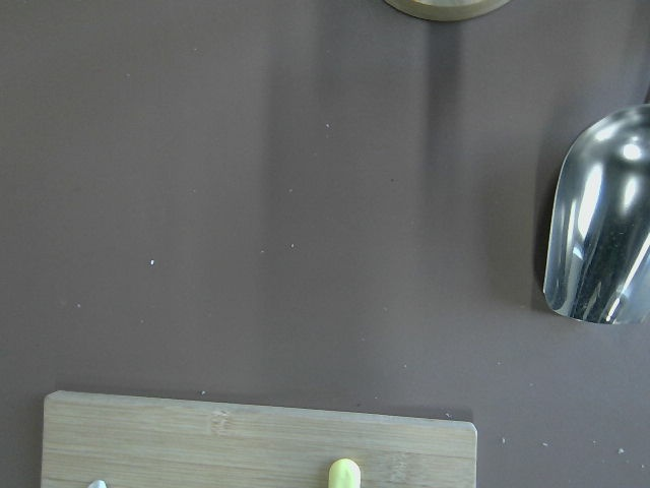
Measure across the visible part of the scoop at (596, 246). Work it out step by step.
Physical size ≈ 13.3 cm
Opposite edges: (596, 123), (596, 322)
Size in the image = 322 - 123 = 199 px
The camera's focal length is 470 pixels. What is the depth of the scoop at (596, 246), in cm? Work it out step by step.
Depth = focal length × physical size / size in the image = 470 × 13.3 / 199 = 31.4 cm
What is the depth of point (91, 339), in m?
0.379
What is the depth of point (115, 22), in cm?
38.2
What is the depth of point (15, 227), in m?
0.388
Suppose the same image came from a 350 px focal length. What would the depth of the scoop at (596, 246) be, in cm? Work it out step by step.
Depth = focal length × physical size / size in the image = 350 × 13.3 / 199 = 23.4 cm
